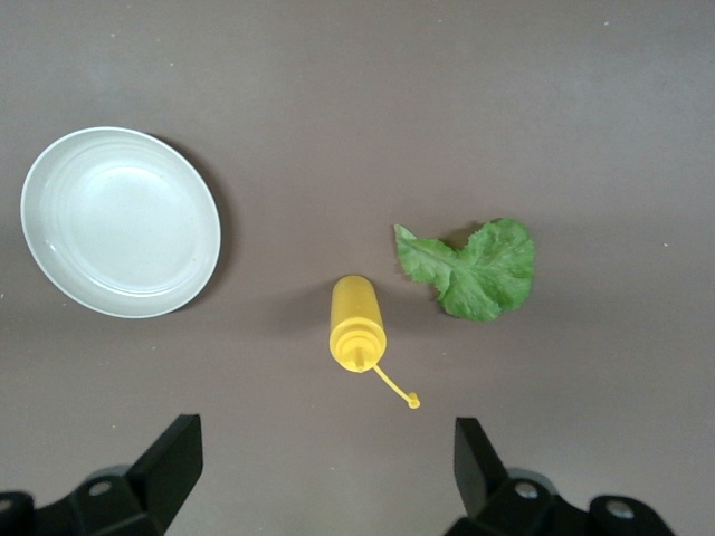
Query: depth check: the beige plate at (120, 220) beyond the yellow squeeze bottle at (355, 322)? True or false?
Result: true
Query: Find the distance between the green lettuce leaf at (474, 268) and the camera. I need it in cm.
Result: 47.9 centimeters
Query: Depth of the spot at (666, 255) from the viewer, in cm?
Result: 49.4 centimeters
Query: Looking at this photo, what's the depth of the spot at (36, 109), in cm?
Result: 42.7 centimeters
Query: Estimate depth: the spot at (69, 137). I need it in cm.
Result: 40.9 centimeters
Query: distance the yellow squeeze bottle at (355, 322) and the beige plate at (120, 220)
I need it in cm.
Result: 28.4 centimeters
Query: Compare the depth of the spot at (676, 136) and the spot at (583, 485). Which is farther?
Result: the spot at (583, 485)
